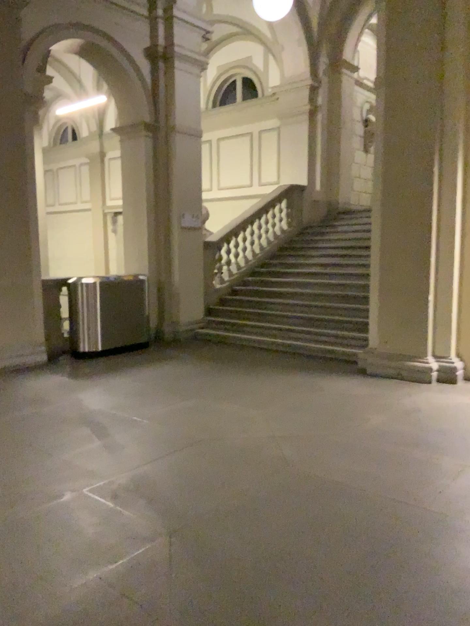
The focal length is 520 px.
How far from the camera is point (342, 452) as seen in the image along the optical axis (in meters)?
3.50

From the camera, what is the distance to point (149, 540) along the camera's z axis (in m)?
2.45

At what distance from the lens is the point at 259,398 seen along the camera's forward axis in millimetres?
4711

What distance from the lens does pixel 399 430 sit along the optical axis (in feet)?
12.8

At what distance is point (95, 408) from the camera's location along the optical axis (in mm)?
4449

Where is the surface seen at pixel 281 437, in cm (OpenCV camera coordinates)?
(34, 95, 378)

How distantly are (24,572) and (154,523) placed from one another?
63 cm

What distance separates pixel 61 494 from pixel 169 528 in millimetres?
744

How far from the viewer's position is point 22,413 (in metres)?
4.34

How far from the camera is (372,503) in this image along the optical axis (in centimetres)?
280

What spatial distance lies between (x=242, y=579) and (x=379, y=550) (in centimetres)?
66

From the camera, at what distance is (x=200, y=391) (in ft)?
16.2

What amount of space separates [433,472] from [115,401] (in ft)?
8.88

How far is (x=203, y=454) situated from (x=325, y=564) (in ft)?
4.46

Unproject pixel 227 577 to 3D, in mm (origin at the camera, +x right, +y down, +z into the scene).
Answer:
(-26, 1131, 2178)

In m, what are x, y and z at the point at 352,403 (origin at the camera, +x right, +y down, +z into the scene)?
(1.03, 0.85, 4.56)

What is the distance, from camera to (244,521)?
2623 millimetres
